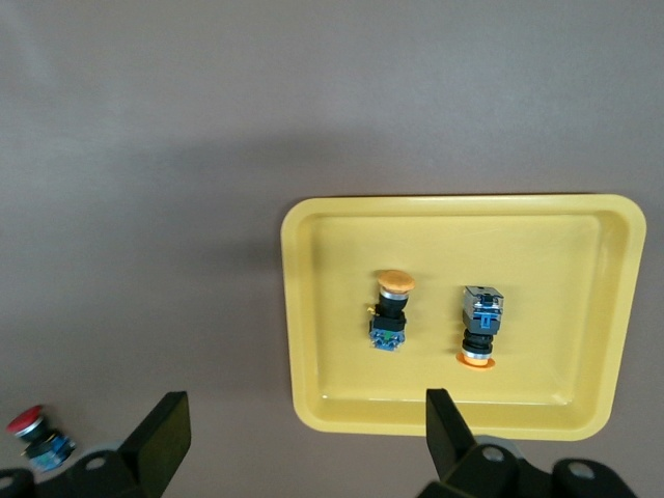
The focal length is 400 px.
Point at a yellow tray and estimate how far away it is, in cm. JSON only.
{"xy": [561, 254], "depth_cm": 39.6}
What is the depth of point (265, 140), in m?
0.393
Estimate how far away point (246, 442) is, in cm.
49.8
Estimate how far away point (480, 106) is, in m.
0.364
